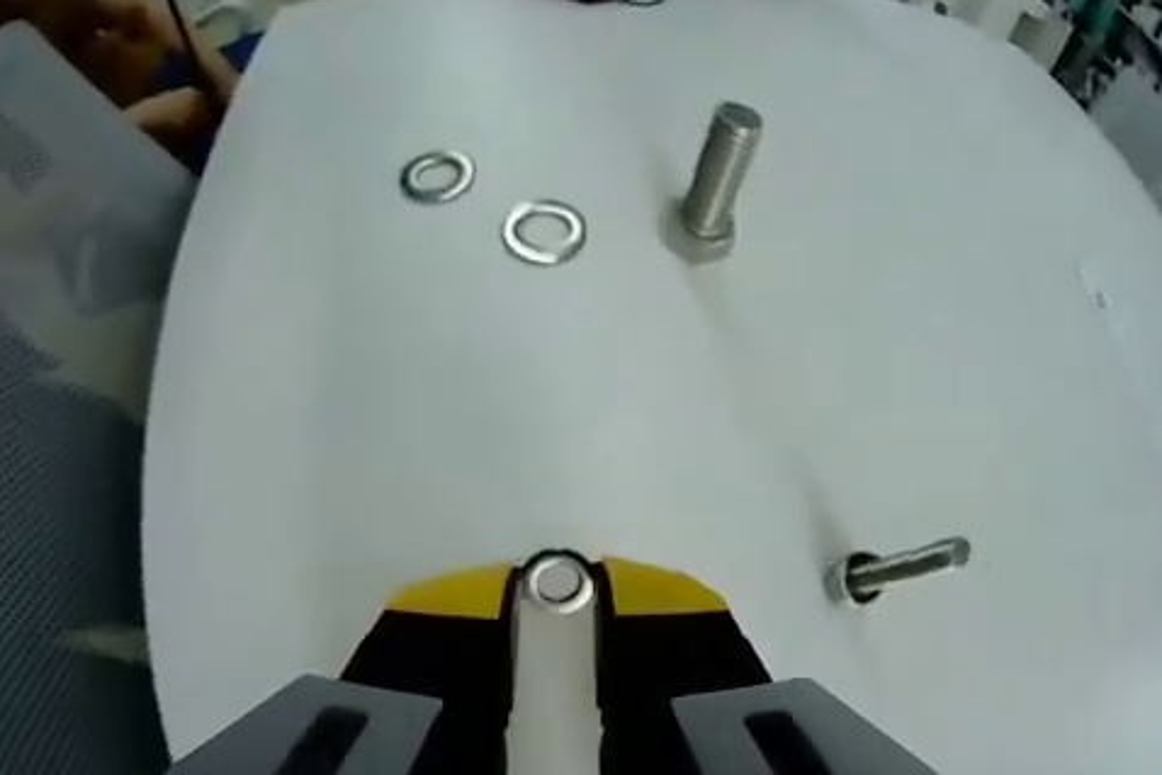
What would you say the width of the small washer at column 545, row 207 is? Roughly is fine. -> It measures about 3 centimeters.
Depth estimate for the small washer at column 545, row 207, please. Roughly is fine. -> The small washer at column 545, row 207 sits about 23 centimeters away.
